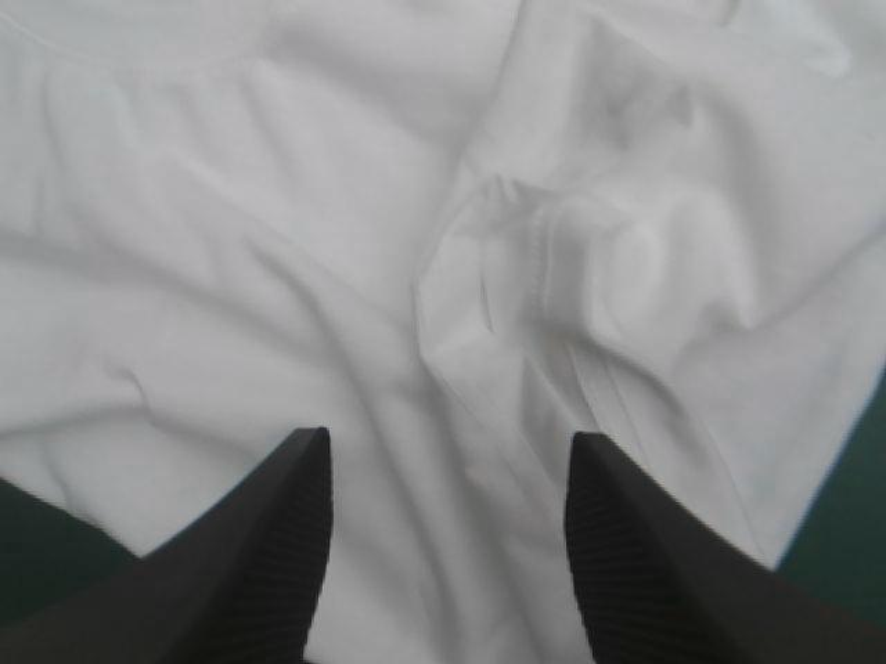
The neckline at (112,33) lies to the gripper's left.
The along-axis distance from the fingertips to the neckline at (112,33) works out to 13.3 cm.
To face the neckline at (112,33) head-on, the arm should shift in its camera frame up.
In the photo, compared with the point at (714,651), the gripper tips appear higher.
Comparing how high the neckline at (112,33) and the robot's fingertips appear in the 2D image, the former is higher.
